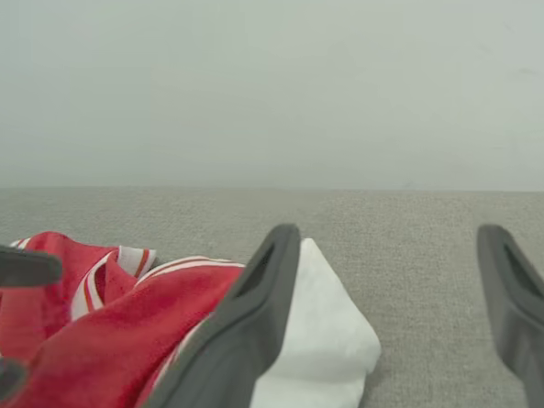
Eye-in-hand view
Which is closer to where the photo was taken from, the spot at pixel (325,78) or the spot at pixel (449,13)?
spot at pixel (449,13)
Looking at this photo, what's the depth of the spot at pixel (524,163) in cm?
53.5
distance from the spot at pixel (449,13) to the spot at pixel (245,309) in cm?
51.0
which of the spot at pixel (364,314) and the spot at pixel (350,404) does the camera see from farther away
spot at pixel (364,314)
Looking at this photo, what's the depth of the spot at pixel (245,309) in cm?
8.5
Could you check if the spot at pixel (305,52) is closer to the camera than 100 cm?
yes
